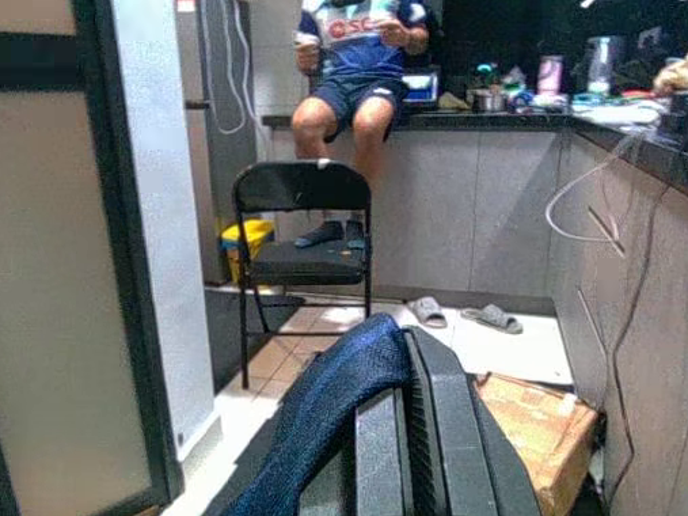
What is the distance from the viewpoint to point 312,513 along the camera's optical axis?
67 mm

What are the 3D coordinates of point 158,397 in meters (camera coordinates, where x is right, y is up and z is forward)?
(-0.380, -0.285, 1.109)

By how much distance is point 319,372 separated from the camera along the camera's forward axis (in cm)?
8.3

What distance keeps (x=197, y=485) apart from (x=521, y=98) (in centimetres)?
167.6

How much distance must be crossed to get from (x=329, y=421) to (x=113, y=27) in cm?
104.0

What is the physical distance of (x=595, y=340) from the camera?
1.279 metres

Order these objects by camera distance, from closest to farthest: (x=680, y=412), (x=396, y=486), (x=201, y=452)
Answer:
1. (x=396, y=486)
2. (x=680, y=412)
3. (x=201, y=452)

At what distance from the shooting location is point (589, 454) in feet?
3.503

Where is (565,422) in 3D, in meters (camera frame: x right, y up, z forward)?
(0.438, -0.327, 1.078)

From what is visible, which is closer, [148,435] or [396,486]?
[396,486]

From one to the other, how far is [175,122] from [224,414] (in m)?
0.785

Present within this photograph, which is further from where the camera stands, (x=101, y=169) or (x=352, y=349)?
(x=101, y=169)

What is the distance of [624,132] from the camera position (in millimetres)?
1062

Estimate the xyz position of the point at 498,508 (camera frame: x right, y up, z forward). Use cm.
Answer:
(2.0, -3.2, 6.9)

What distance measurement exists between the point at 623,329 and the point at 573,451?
24.9 centimetres

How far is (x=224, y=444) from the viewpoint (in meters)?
1.350

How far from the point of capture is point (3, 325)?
912mm

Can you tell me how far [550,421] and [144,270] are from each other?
852mm

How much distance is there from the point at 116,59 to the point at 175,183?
0.267m

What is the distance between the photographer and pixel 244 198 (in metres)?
1.518

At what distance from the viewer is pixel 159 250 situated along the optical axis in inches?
43.11

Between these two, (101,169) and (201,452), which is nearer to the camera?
(101,169)

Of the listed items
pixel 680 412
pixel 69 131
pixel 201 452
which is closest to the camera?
pixel 680 412
